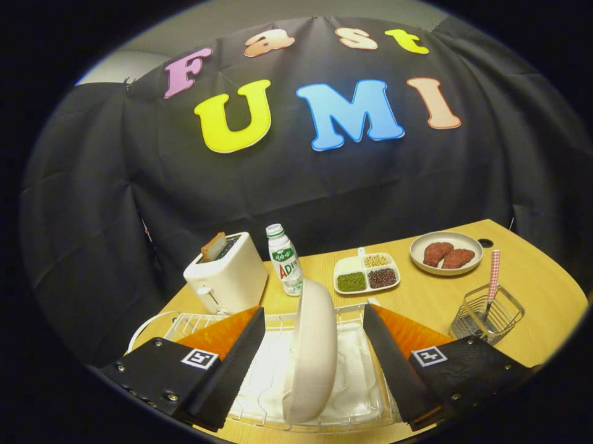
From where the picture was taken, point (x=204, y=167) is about 670 mm away.
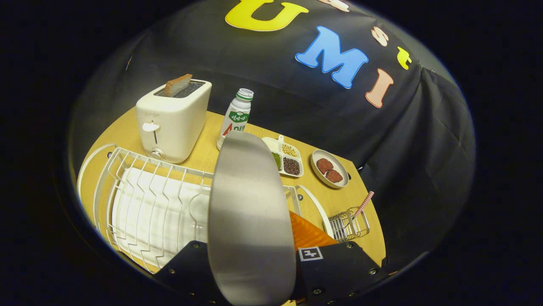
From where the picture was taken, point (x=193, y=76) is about 406 mm away.
